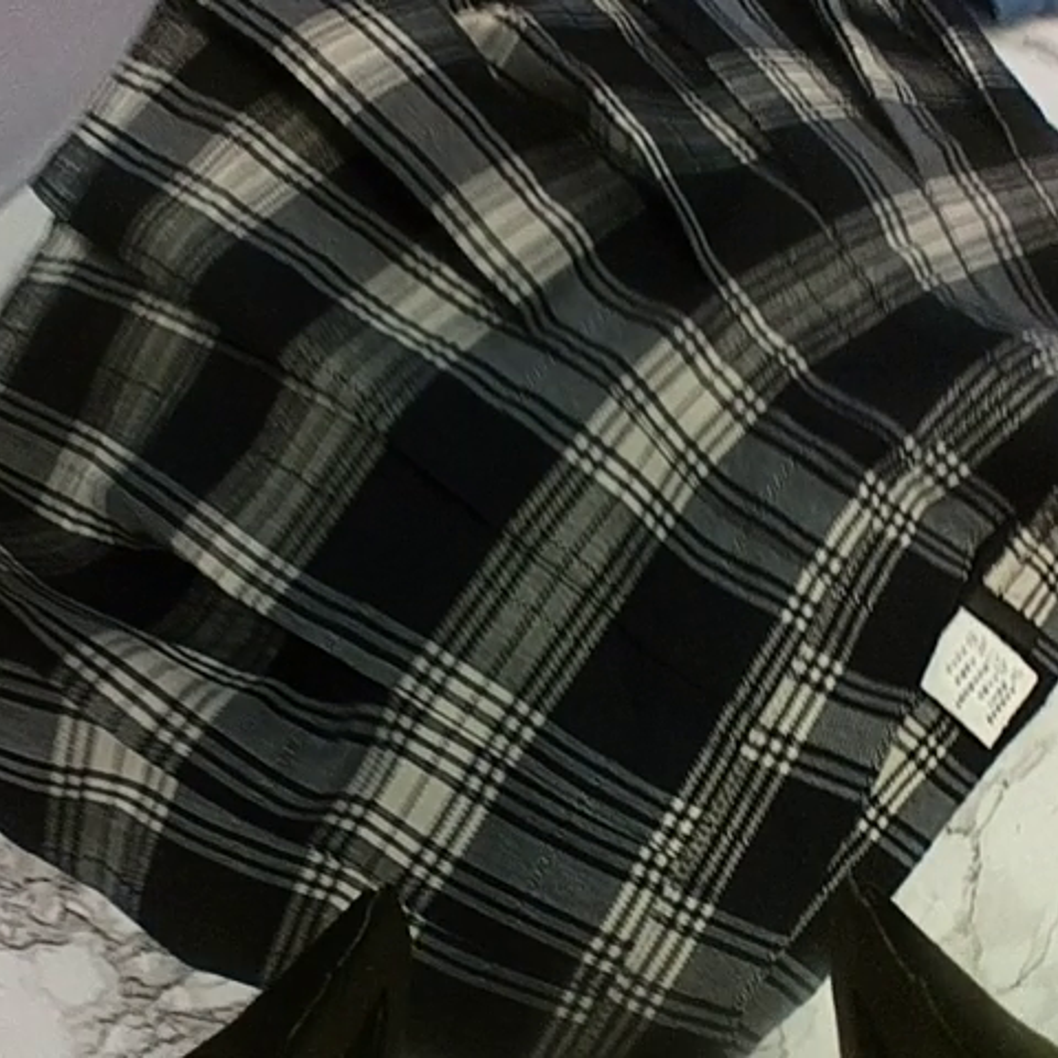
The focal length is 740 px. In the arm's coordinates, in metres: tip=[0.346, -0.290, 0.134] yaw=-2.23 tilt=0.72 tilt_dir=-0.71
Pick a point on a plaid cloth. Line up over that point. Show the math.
Plaid cloth: at (556, 488)
Going straight down, the gripper lands at: (608, 846)
Error right in the picture: about -0.014 m
Error up in the picture: about 0.101 m
Picture right, in the arm's axes = (cos(yaw), sin(yaw)) = (cos(-2.23), sin(-2.23)) = (-0.612, -0.790)
Picture up, in the arm's axes = (-sin(yaw), cos(yaw)) = (0.790, -0.612)
Move = error right * picture right + error up * picture up = -0.014 * (-0.612, -0.790) + 0.101 * (0.790, -0.612) = (0.088, -0.051) m
Goal = tip + move = (0.346, -0.290) + (0.088, -0.051) = (0.434, -0.341) m
Length of the move = sqrt(0.088^2 + (-0.051)^2) = 0.102 m
Lined up before the move (within 0.02 m)? 0.102 >= 0.02, so no
